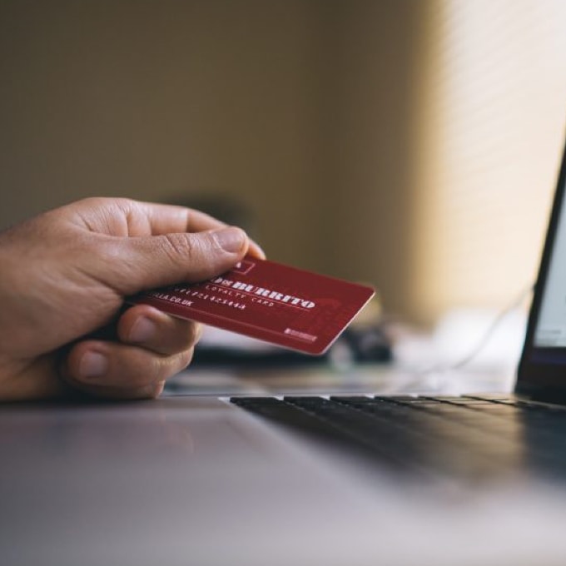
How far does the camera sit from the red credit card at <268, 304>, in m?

0.343

